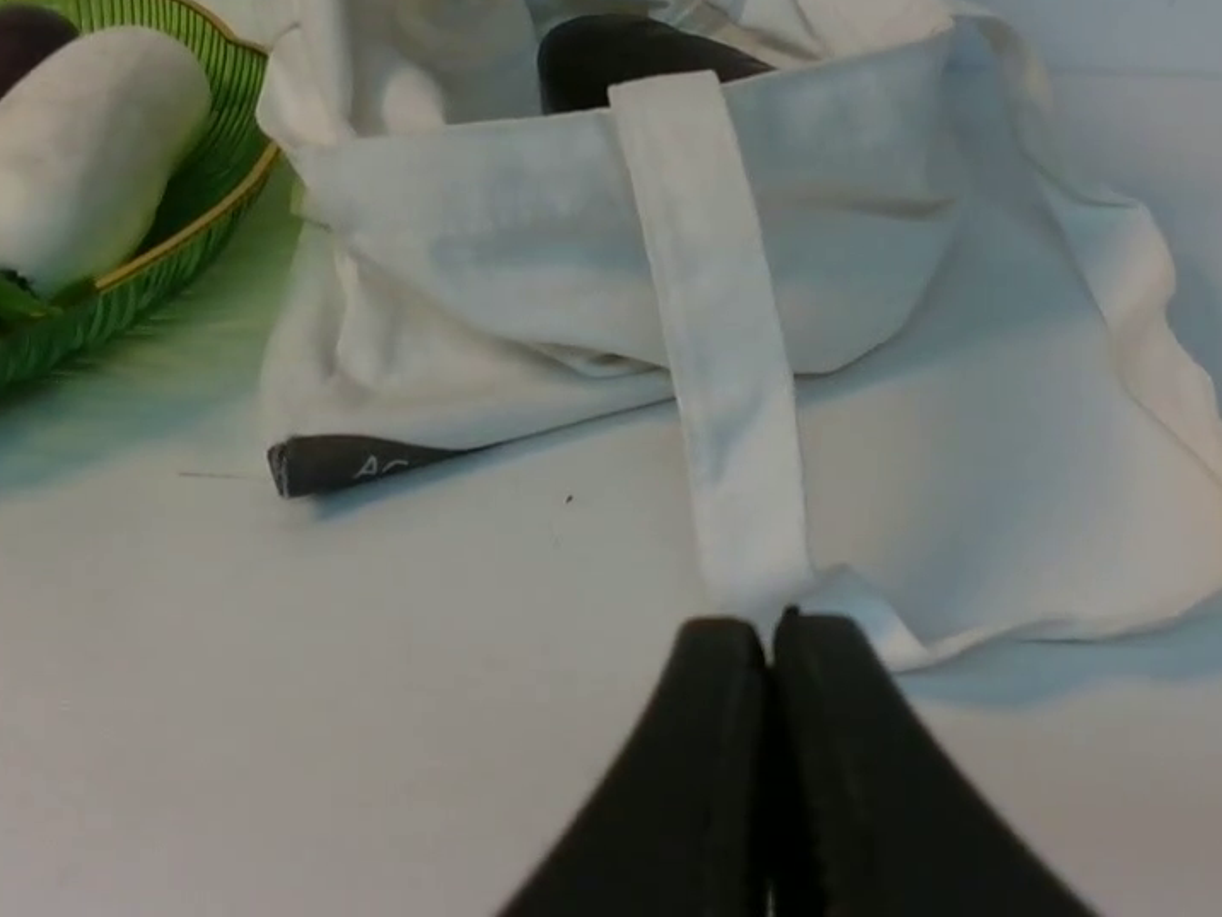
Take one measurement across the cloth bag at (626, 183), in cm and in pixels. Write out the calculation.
Real span: about 24.6 cm
Edge pixels: (264, 82), (1175, 338)
Apparent span = sqrt((1175 - 264)^2 + (338 - 82)^2) = 946 px
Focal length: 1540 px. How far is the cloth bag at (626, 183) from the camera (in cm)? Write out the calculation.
Depth = focal length * real span / apparent span = 1540 * 24.6 / 946 = 40.0 cm
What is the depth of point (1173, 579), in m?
0.342
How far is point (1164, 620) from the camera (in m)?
0.325
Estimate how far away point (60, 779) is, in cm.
29.2
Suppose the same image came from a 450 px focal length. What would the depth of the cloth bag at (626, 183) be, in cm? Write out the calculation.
Depth = focal length * real span / apparent span = 450 * 24.6 / 946 = 11.7 cm
